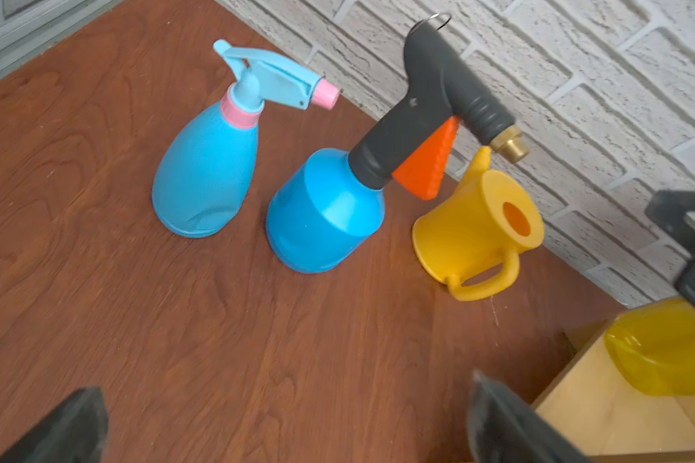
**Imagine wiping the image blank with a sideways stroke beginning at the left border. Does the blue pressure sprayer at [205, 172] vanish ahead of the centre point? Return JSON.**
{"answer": "yes"}

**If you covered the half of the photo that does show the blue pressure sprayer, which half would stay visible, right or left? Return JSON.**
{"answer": "right"}

